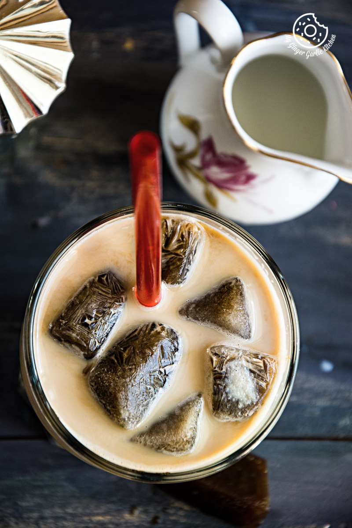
[request] Need depth of the glass of iced coffee at (162, 350) from the camera. Answer in millimetres.
[reply] Roughly 224 mm.
[request] check: width of the glass of iced coffee at (162, 350) < 200 mm? Answer yes or no.
[reply] Yes.
[request] Please tell me how long the coffee ice cube at (135, 372) is. Answer in millimetres.
[reply] Roughly 32 mm.
[request] Report the depth value at the glass jar at (53, 418). Answer in millimetres.
[reply] Roughly 230 mm.
[request] Tell me how wide the glass jar at (53, 418) is. Answer in millimetres.
[reply] Roughly 91 mm.
[request] Not the pixel distance, the real one: how far is the coffee ice cube at (135, 372) from the glass jar at (53, 418)? Answer in millimetres.
[reply] Roughly 32 mm.
